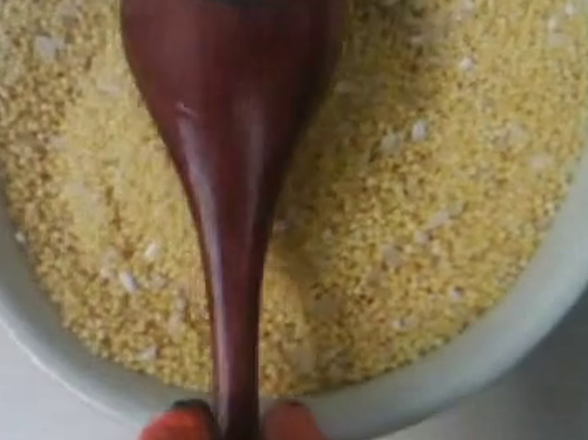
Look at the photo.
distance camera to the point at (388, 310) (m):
0.14
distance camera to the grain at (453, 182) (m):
0.15
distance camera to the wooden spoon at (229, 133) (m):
0.12
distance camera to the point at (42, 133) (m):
0.16
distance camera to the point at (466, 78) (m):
0.15
